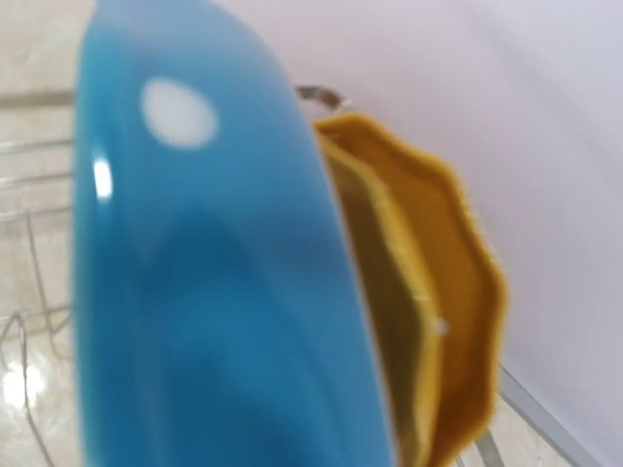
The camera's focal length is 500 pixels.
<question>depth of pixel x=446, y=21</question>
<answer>roughly 29 cm</answer>
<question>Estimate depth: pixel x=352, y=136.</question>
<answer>roughly 22 cm</answer>
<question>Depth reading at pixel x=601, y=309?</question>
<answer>roughly 35 cm</answer>
